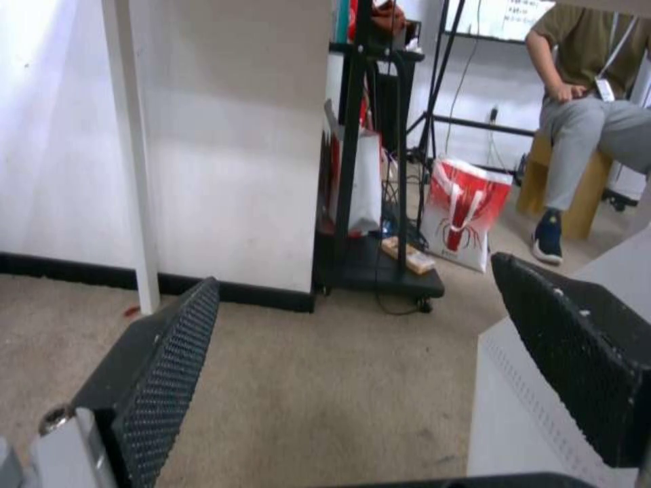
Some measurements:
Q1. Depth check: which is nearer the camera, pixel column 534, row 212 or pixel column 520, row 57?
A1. pixel column 534, row 212

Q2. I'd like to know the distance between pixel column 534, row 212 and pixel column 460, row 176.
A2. about 3.6ft

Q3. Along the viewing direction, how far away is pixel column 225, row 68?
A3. about 2.5ft

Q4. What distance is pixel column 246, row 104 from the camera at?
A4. about 2.6ft

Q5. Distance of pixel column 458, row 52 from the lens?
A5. about 8.5ft

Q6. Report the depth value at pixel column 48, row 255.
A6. about 2.9ft

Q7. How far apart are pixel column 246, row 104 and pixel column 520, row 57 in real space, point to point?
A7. about 8.7ft

